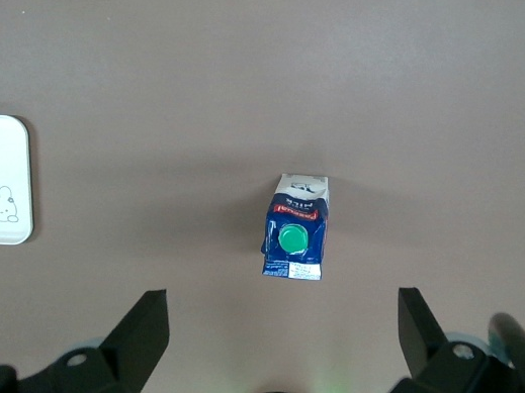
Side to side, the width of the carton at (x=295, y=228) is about 7.0 centimeters.
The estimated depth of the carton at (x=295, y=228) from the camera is 44.5 centimeters.
